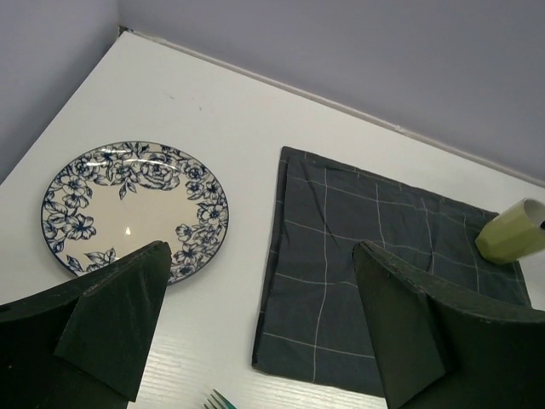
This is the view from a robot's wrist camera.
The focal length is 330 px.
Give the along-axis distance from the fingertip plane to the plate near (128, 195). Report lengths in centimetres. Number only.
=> 20.8
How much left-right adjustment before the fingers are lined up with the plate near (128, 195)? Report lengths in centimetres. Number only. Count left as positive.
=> +18.6
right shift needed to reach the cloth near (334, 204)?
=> yes
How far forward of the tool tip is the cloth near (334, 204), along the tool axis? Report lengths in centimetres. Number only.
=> 26.2
